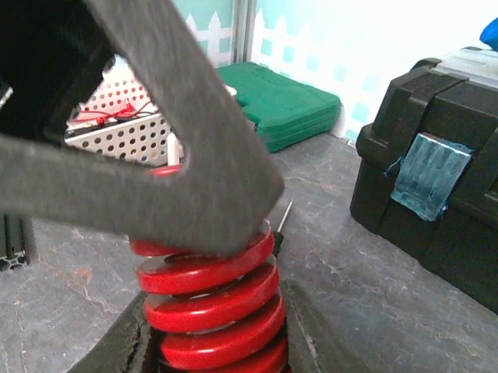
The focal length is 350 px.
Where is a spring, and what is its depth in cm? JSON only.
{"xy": [208, 312], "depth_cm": 6.9}
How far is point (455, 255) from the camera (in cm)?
31.4
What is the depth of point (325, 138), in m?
0.568
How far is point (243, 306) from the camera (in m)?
0.071
